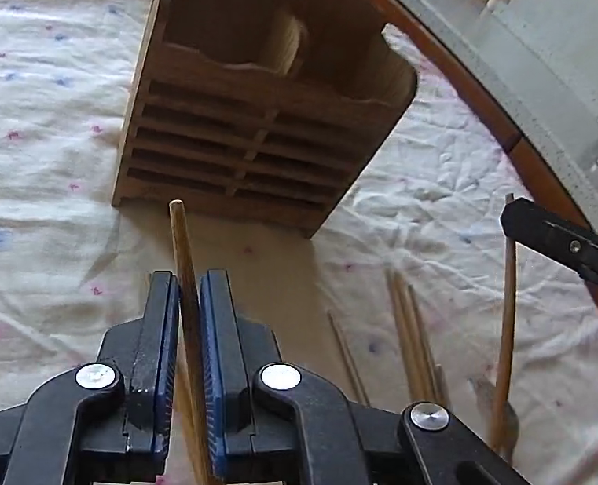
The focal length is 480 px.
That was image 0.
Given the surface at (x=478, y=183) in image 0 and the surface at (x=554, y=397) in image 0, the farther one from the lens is the surface at (x=478, y=183) in image 0.
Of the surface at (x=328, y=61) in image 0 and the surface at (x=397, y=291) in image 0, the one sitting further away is the surface at (x=397, y=291) in image 0.
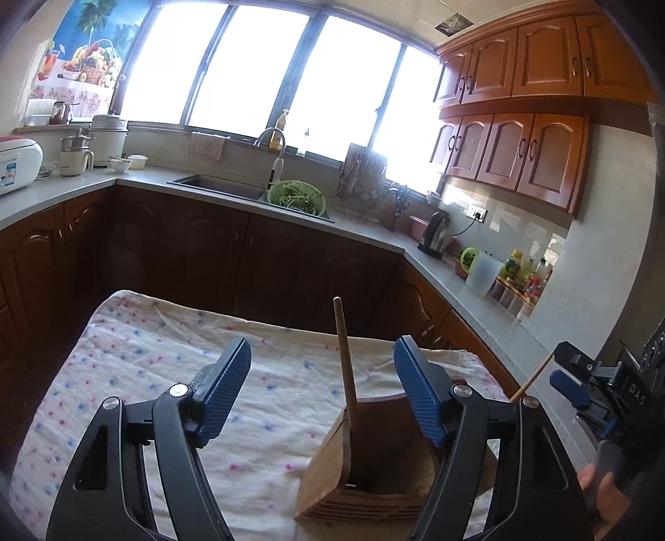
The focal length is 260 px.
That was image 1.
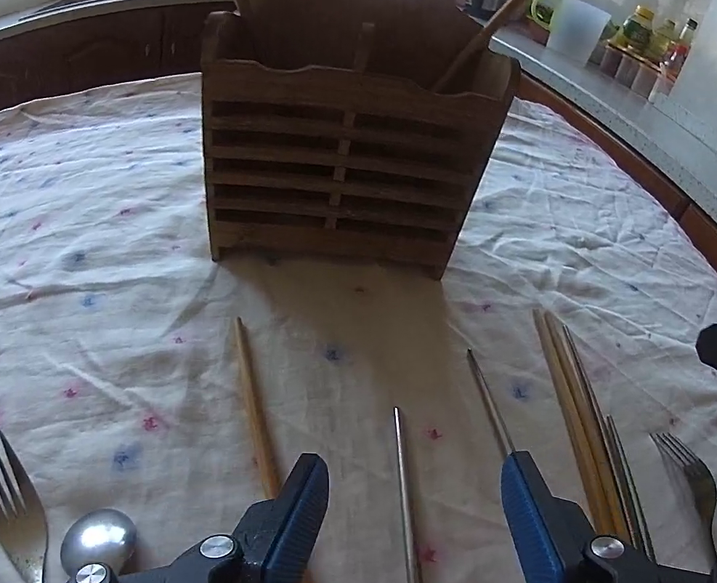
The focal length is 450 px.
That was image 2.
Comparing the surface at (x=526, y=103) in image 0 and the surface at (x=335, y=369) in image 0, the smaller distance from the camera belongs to the surface at (x=335, y=369) in image 0.
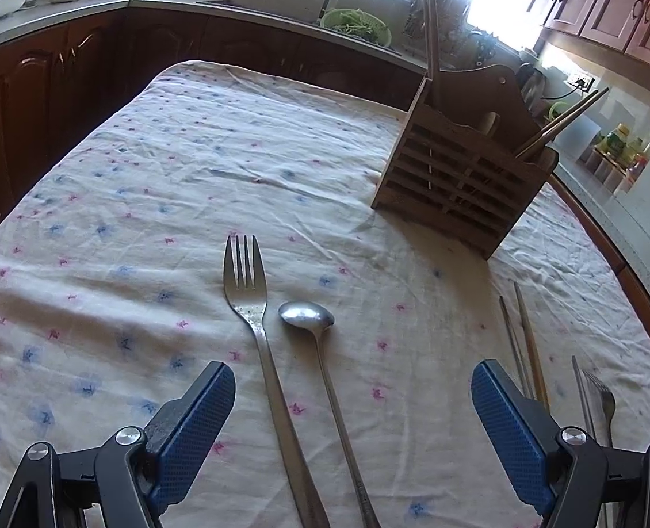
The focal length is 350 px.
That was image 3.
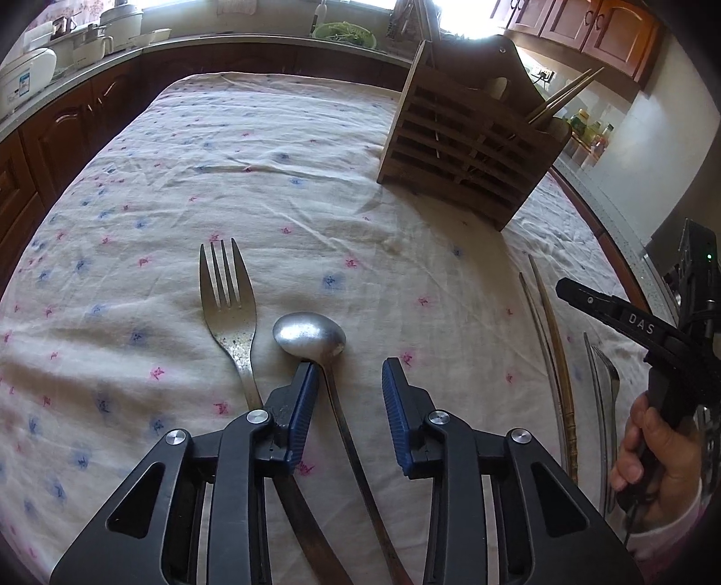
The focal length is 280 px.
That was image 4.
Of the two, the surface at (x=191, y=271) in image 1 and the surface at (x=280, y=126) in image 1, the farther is the surface at (x=280, y=126) in image 1.
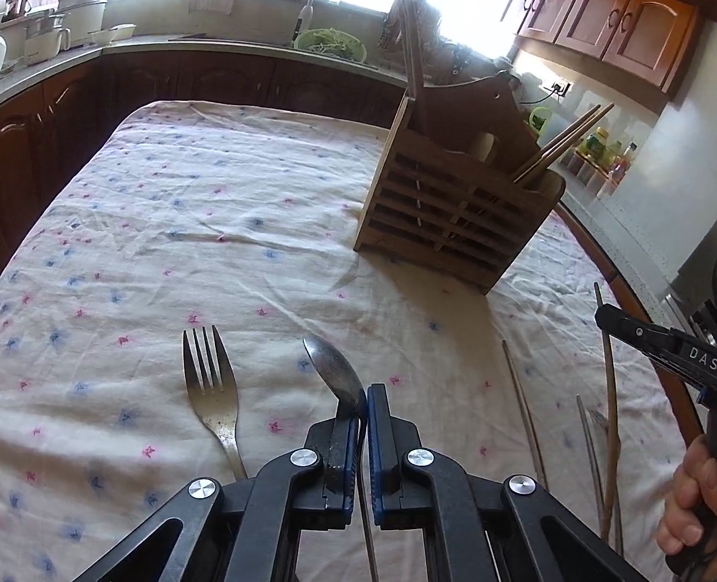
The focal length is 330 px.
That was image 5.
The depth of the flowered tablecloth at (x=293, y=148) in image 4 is 23 centimetres.
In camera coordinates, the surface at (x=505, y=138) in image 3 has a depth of 32 centimetres.
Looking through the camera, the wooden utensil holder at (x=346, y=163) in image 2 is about 22 centimetres away.
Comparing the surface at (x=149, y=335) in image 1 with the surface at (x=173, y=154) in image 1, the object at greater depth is the surface at (x=173, y=154) in image 1.
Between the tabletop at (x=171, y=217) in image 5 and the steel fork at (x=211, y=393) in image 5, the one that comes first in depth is the steel fork.
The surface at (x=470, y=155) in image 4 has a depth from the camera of 20 centimetres.
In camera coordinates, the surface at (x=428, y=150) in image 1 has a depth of 153 centimetres.
